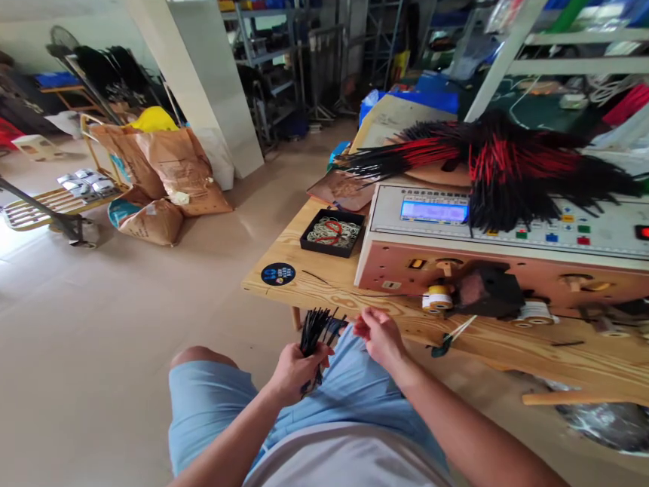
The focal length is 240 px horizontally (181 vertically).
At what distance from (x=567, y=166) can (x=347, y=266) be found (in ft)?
1.628

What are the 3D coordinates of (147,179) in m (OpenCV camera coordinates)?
(-1.391, -0.670, 1.804)

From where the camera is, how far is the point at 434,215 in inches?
16.56

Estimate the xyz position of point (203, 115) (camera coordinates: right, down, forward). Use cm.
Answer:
(-92.1, -128.4, 179.8)

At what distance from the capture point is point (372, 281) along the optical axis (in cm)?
54.5

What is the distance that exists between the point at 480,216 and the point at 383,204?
0.148 m

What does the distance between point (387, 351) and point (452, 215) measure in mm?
331

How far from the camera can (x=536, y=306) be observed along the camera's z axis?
0.434 meters

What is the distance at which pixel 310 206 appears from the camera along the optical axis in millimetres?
874

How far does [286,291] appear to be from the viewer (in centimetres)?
61.9

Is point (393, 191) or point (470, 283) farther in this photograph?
point (393, 191)

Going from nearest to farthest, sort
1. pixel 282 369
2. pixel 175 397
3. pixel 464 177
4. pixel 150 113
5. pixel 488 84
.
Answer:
pixel 282 369
pixel 464 177
pixel 175 397
pixel 488 84
pixel 150 113

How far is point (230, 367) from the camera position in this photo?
562mm

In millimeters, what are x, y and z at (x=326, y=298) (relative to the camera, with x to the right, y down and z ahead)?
(5, 191, 608)

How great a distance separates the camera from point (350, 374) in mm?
541

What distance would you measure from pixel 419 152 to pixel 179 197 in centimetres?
179.6

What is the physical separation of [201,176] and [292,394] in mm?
1826

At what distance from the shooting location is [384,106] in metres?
1.000

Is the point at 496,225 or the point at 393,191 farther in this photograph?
the point at 393,191

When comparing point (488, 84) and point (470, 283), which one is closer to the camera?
point (470, 283)

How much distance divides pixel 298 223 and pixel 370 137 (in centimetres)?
49.8

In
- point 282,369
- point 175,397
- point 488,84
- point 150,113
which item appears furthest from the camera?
point 150,113

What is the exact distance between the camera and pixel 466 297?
399 mm
